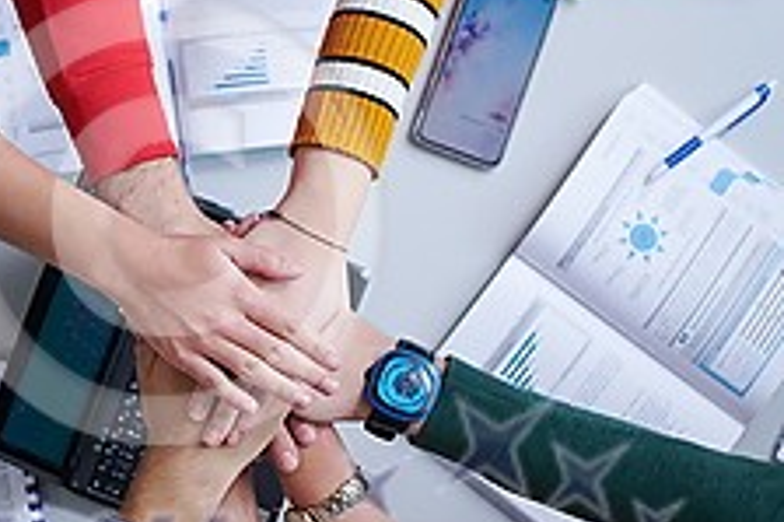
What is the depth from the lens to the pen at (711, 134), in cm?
140.1
